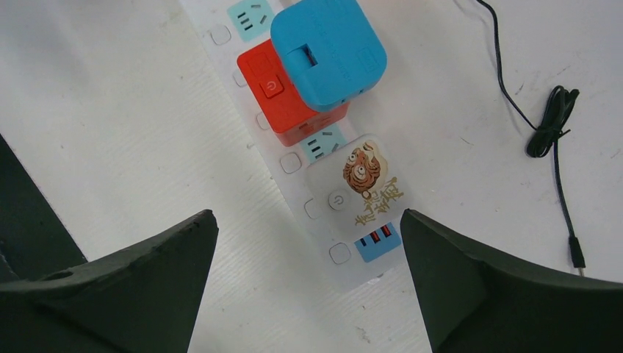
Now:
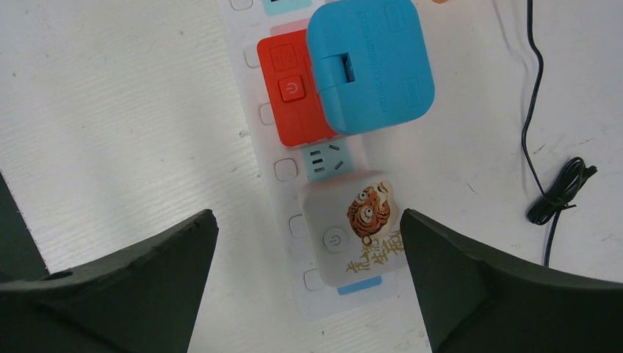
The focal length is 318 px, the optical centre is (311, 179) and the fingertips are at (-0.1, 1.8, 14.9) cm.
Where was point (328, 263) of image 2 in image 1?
[337, 220]
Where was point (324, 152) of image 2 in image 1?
[320, 140]
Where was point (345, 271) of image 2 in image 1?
[354, 225]
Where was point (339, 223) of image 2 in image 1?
[338, 186]
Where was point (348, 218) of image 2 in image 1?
[345, 179]
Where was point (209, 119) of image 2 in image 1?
[218, 141]
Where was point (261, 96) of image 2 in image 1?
[254, 107]
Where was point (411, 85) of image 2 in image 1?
[365, 54]
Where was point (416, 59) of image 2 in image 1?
[363, 33]
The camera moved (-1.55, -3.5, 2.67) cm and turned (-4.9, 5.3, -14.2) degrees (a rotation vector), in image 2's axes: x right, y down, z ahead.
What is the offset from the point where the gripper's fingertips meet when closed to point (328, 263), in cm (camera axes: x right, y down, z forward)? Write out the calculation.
In image 1: (337, 220)
Lens distortion: small
With the camera's turn undone = (337, 220) rotated by (4.9, -5.3, 14.2) degrees = (300, 194)
Parallax in y = 194 - 263 = -69 px
Pixels from centre = 194 - 179 = 15 px
Depth = (focal length · move down - pixels from centre · move ahead) / parallax = (318 · (-3.5) - 15 · 2.67) / (-69) = (-1113 - 40.05) / (-69) = -1153.05 / (-69) = 16.7 cm
Right of the camera = (x - centre x) · depth / focal length = (328 - 311) · 16.7 / 318 = 0.9 cm
Down from the camera = (y - centre y) · depth / focal length = (263 - 179) · 16.7 / 318 = 4.4 cm
Offset = (right, down, depth) - fingertips = (0.9, 4.4, 16.7) - (-0.1, 1.8, 14.9) = (1.0, 2.6, 1.8) cm
Is that point where the fingertips would close? no
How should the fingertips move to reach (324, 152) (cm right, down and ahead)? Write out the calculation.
In image 1: (320, 140)
Lens distortion: small
With the camera's turn undone = (320, 140) rotated by (4.9, -5.3, 14.2) degrees = (304, 112)
Parallax in y = 112 - 152 = -40 px
Pixels from centre = 112 - 179 = -67 px
Depth = (focal length · move down - pixels from centre · move ahead) / parallax = (318 · (-3.5) - (-67) · 2.67) / (-40) = (-1113 - (-178.89)) / (-40) = -934.11 / (-40) = 23.4 cm
Right of the camera = (x - centre x) · depth / focal length = (324 - 311) · 23.4 / 318 = 1.0 cm
Down from the camera = (y - centre y) · depth / focal length = (152 - 179) · 23.4 / 318 = -2.0 cm
Offset = (right, down, depth) - fingertips = (1.0, -2.0, 23.4) - (-0.1, 1.8, 14.9) = (1.1, -3.8, 8.5) cm
Is that point where the fingertips would close? no
